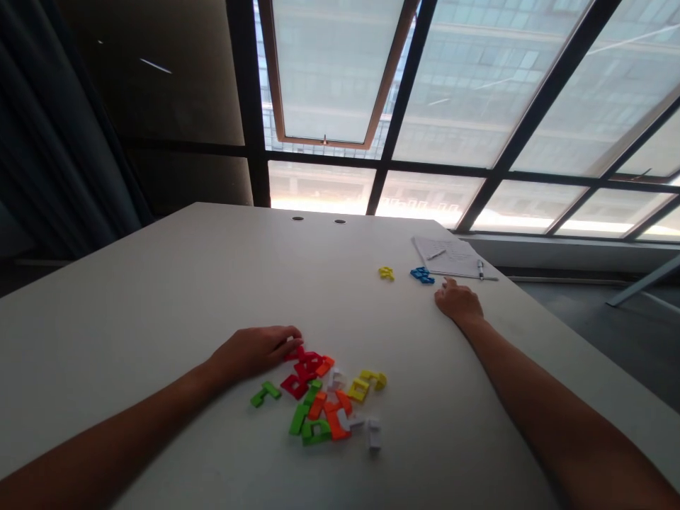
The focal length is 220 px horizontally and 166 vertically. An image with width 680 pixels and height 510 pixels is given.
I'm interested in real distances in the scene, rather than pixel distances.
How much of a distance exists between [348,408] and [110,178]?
1.912 metres

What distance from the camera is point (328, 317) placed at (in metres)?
0.477

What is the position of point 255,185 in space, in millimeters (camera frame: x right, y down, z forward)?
(-584, -642, 1513)

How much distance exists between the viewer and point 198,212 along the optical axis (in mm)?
861

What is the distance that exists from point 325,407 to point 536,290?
2480mm

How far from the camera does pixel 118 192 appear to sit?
1342 mm

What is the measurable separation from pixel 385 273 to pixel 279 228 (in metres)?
0.477

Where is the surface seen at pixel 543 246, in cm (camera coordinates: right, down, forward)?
(170.8, -10.2, 191.1)

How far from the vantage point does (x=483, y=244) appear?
170.9 centimetres

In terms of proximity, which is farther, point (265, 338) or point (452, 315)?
point (452, 315)

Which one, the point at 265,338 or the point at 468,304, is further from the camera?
the point at 468,304

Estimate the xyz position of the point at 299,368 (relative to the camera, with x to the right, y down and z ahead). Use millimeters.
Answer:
(-66, 244, 357)

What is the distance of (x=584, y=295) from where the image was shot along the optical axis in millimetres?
1940

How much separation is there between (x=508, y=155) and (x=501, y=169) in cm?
11.1

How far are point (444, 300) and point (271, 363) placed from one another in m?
0.414

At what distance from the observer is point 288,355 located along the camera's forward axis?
0.377 metres

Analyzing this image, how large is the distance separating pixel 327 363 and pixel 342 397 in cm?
6.2

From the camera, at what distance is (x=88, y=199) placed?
1298mm

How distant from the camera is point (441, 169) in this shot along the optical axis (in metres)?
1.531

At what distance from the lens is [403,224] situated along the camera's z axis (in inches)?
42.58
